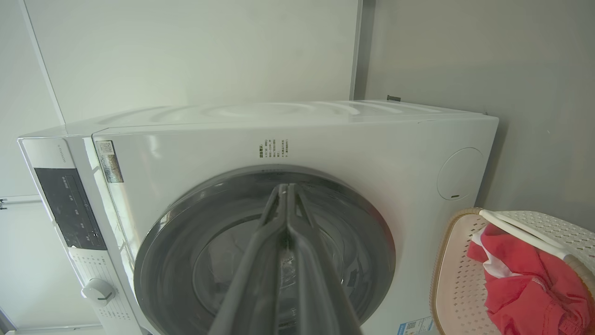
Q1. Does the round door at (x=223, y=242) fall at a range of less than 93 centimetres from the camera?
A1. yep

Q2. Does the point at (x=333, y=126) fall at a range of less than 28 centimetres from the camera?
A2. nope

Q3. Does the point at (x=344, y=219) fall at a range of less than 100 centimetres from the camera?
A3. yep

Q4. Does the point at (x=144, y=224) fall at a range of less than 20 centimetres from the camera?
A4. nope

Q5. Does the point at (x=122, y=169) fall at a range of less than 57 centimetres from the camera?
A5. yep

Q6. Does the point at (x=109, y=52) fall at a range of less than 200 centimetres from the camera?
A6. yep

